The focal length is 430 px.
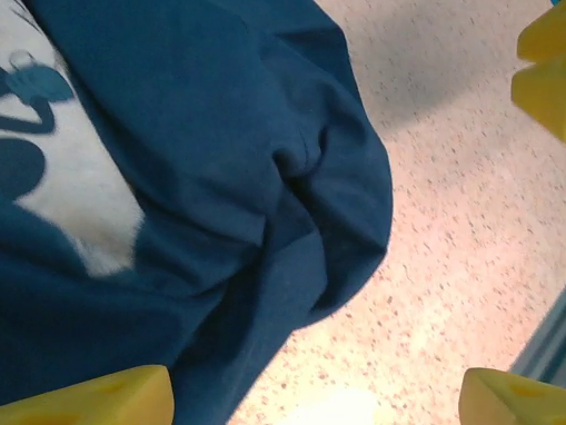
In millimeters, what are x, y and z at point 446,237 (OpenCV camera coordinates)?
(118, 18, 305)

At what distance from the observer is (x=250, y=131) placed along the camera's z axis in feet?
0.642

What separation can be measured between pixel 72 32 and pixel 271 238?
12.3 cm

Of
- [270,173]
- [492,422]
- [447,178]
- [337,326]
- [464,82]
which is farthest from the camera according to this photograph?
[464,82]

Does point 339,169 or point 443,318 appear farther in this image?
point 443,318

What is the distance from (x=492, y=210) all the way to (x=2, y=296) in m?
0.327

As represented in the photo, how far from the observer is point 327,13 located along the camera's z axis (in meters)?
0.323

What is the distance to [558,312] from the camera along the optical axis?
0.340 m

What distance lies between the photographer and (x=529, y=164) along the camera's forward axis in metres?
0.389

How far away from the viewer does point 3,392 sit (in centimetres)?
15.4

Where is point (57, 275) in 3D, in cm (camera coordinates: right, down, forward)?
(-8.4, 2.3, 16.4)

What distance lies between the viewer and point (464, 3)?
425mm

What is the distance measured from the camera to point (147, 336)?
17.0 cm

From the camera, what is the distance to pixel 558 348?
1.068ft

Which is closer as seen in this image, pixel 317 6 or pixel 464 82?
pixel 317 6

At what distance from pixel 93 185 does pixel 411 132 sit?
0.234m

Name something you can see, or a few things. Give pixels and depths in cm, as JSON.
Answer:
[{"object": "t-shirt", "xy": [231, 132], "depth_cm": 19.3}]

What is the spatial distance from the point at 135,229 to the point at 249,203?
0.163 feet
